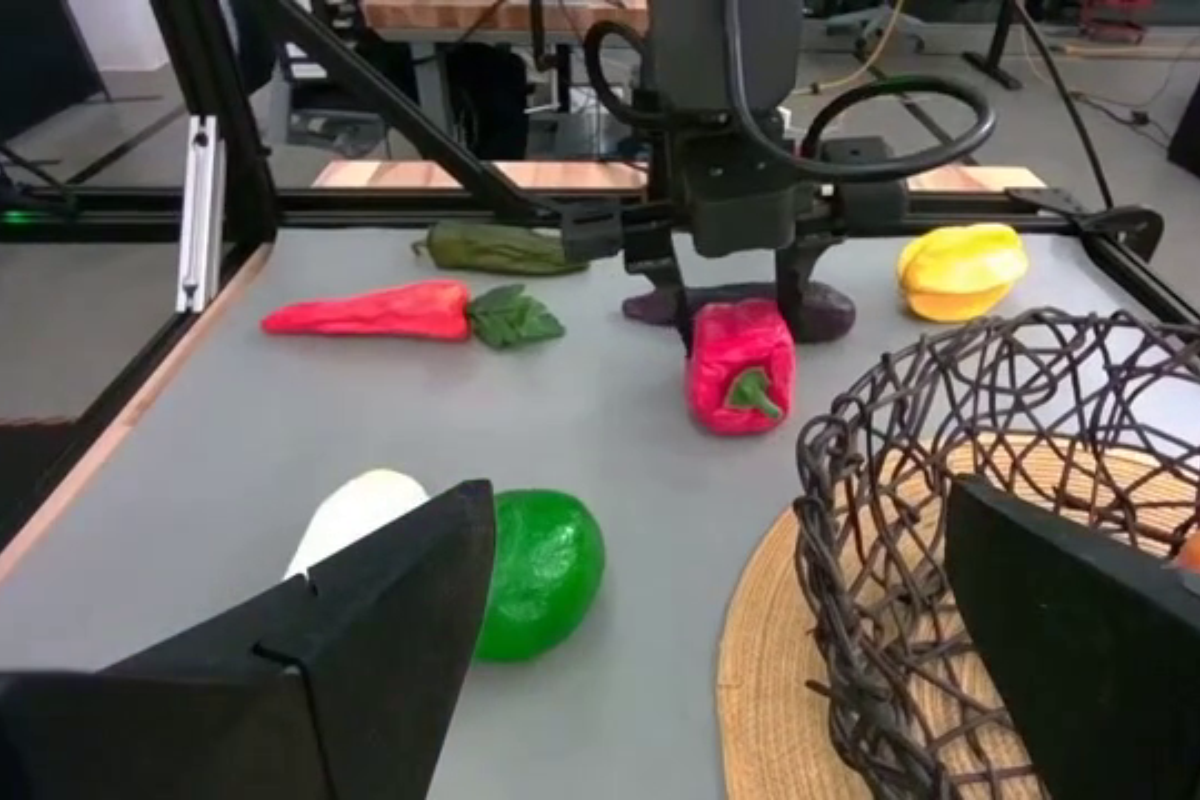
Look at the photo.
A person stands across from the camera looking straight at it. To that person, is the red pepper at (743,345) on the left or right side of the yellow pepper at (965,263)?
A) right
B) left
A) right
Suppose the round green fruit at (550,558) got nudged directly toward the red pepper at (743,345). Would it move to the left or right in the image?
A) left
B) right
B) right
If the image were mirrored left to right before planning, on which side, right or left, would the yellow pepper at (965,263) appear?
A) left
B) right
A) left
With pixel x increasing to the right, is the image centre's x minus the dark eggplant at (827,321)'s x-coordinate negative or positive?
A) positive
B) negative
B) negative
If you stood opposite the camera facing the lens, which side is the dark eggplant on, right or left?
A) left
B) right
A) left
